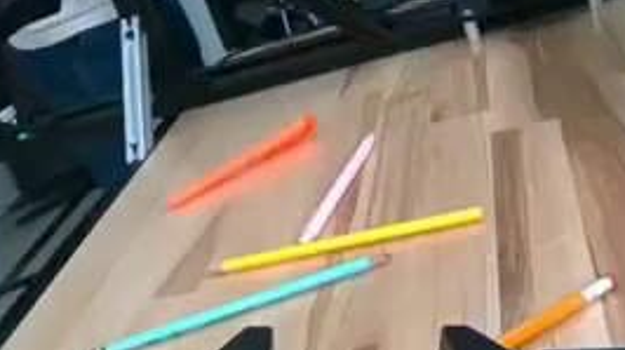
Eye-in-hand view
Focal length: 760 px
Query: Please report the distance between the lens and the spot at (x=236, y=247). Give it in cm. Digits only.
Result: 49.6
Query: Estimate how far from the lens the spot at (x=417, y=123) is. Give it in cm. Digits only.
Result: 58.0
Query: The spot at (x=8, y=337) nearer to the lens than the spot at (x=435, y=240)? (Y/N)
Result: N.
